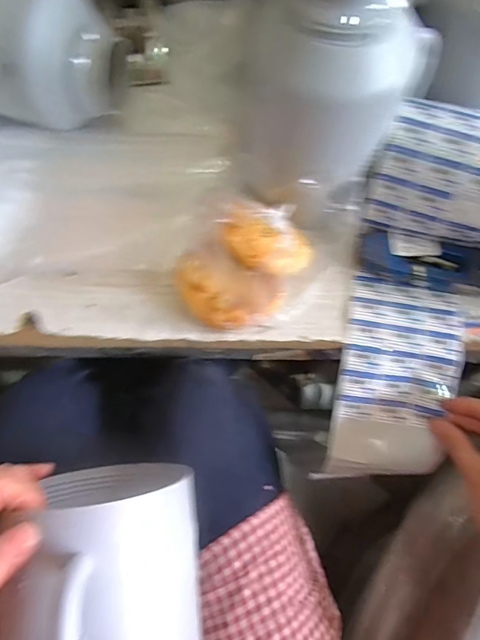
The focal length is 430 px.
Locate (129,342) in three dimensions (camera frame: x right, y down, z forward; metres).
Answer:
(-0.105, 0.021, 0.406)

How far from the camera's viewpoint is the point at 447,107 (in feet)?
1.209

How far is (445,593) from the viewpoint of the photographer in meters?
0.442

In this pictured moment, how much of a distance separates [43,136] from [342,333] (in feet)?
1.242

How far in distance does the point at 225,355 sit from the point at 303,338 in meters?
0.081

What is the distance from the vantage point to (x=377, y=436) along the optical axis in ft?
1.360

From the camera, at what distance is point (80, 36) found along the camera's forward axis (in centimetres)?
40.3

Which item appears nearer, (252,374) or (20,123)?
(20,123)

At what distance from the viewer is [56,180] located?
473 millimetres

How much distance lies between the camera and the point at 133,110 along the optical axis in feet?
1.638

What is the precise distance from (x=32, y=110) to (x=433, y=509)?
0.608 m

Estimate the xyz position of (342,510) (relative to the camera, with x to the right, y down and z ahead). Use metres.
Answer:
(0.214, 0.396, 0.886)

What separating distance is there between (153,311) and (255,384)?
62.9 centimetres

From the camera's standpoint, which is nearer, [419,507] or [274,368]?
[419,507]

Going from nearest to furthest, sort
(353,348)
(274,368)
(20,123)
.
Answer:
(353,348) < (20,123) < (274,368)

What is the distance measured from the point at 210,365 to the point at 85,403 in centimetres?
12.6

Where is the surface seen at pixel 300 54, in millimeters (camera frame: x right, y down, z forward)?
(45, -198, 317)

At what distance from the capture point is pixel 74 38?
0.401m

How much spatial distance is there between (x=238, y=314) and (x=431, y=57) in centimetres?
27.9

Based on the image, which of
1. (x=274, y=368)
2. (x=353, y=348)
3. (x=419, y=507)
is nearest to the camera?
(x=353, y=348)

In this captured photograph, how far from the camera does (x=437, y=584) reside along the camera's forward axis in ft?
1.480

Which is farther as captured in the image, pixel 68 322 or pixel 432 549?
pixel 432 549

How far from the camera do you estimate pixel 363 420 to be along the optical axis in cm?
41.5
